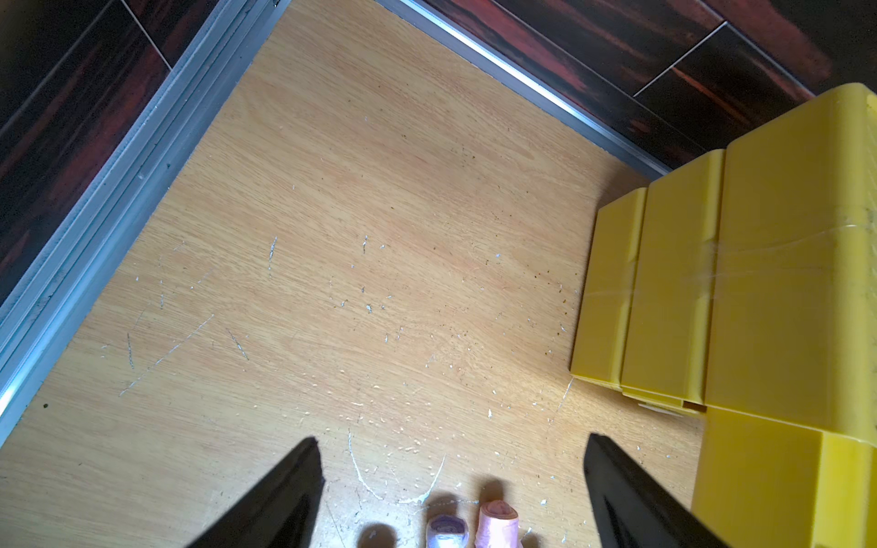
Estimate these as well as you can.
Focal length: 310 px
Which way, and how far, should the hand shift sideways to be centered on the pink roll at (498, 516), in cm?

4.5 centimetres right or so.

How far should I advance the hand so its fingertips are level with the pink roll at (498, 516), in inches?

3.9 inches from the fingertips.

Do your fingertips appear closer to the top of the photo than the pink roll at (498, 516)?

Yes.

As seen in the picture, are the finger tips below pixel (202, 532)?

No.

